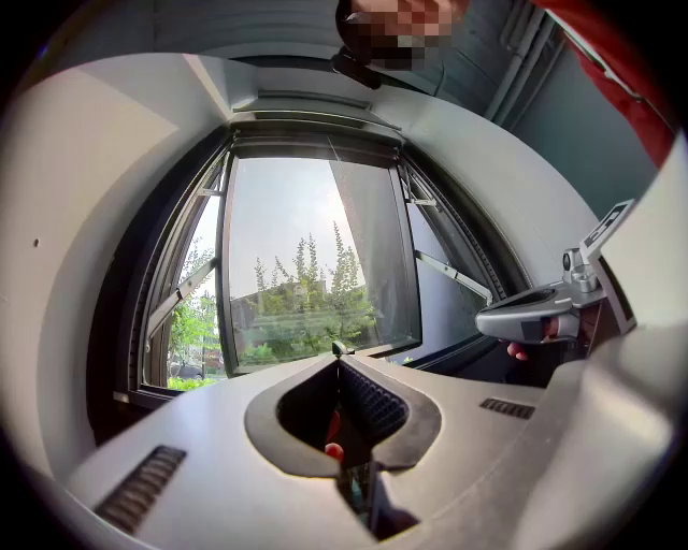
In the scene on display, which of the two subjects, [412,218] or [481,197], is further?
[412,218]

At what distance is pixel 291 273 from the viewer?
50.2 cm

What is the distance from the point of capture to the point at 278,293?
1.595ft

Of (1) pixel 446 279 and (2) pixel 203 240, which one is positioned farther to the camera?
(1) pixel 446 279

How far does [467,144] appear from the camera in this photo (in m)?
0.344

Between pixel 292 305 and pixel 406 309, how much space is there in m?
0.432

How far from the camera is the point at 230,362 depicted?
406 mm

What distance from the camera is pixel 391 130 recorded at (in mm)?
579

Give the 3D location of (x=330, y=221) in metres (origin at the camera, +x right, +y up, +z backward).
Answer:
(-0.041, 0.191, -0.553)

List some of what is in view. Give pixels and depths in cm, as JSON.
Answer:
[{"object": "dark top housing", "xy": [313, 128], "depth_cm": 46.9}]

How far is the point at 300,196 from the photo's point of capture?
0.529 meters

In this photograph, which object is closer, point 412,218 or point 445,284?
point 445,284

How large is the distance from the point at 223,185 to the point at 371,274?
23.40 inches

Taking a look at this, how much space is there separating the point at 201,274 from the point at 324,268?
355 mm

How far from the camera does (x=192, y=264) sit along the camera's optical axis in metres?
0.308

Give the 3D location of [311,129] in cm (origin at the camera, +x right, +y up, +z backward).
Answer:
(-11.3, 53.8, -46.8)

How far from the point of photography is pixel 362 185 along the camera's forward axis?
60.5cm

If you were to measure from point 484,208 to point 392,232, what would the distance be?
33.7cm
